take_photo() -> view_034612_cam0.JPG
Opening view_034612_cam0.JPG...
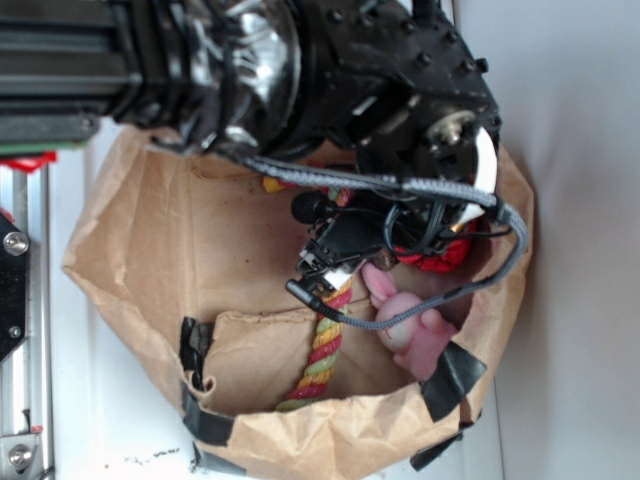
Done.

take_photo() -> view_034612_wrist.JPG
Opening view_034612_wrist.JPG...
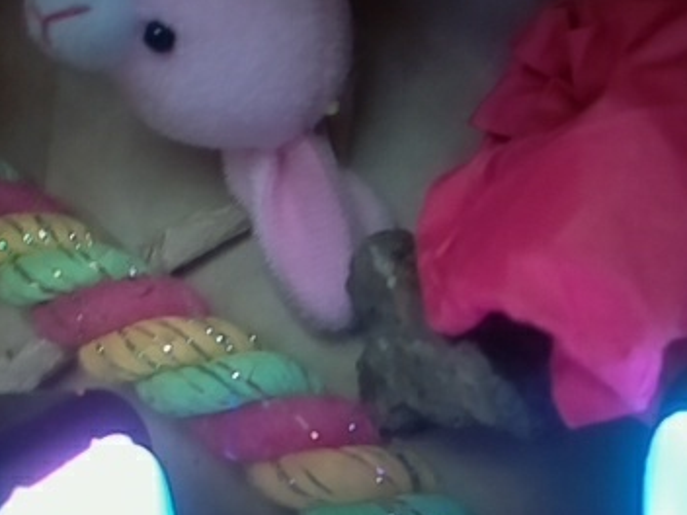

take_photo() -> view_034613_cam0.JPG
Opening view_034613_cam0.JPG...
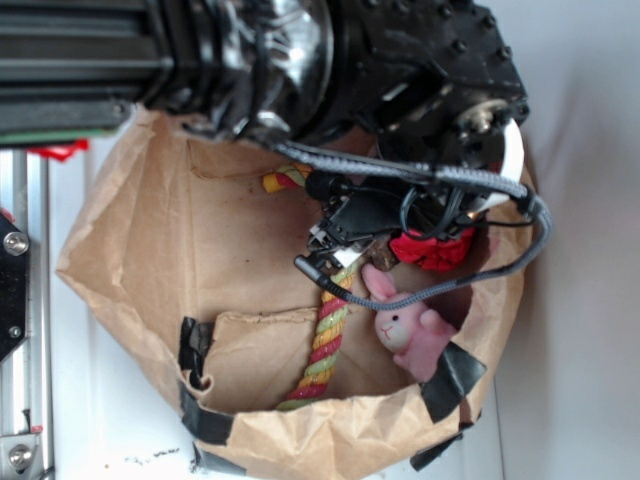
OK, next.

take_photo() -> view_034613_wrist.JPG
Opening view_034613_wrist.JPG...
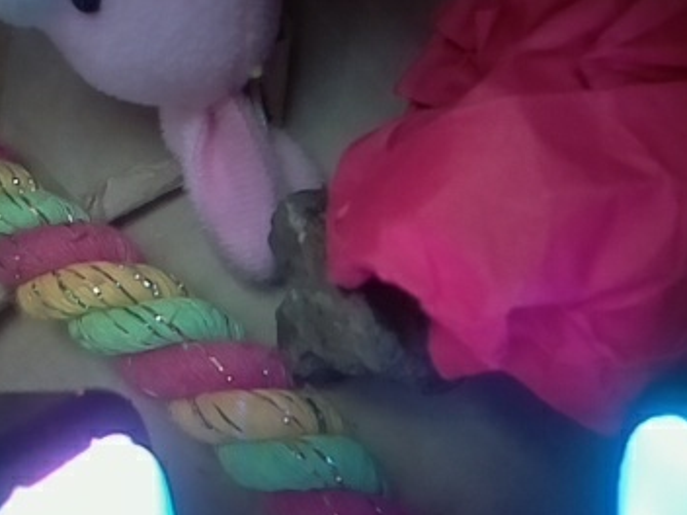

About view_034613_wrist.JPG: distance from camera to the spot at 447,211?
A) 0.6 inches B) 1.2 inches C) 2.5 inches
C)
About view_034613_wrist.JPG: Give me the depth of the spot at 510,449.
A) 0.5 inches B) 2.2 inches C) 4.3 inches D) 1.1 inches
C)
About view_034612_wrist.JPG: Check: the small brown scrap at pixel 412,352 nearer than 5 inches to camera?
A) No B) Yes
B)
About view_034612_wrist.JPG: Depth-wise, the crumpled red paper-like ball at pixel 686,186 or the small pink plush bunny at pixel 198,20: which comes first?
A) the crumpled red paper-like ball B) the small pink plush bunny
A)
